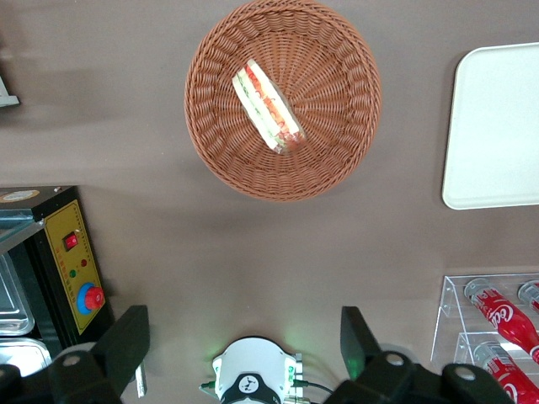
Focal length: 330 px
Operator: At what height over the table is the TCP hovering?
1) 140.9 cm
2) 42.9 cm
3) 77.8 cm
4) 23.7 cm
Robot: 2)
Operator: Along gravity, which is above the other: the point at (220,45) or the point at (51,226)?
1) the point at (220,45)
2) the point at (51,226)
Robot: 2)
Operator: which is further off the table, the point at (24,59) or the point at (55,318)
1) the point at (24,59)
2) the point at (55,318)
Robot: 2)
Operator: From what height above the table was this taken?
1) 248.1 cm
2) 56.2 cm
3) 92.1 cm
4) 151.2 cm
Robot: 2)
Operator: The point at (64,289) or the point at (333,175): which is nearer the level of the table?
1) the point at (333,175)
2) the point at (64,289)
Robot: 1)
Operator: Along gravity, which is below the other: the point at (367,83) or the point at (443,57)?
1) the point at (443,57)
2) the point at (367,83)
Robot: 1)
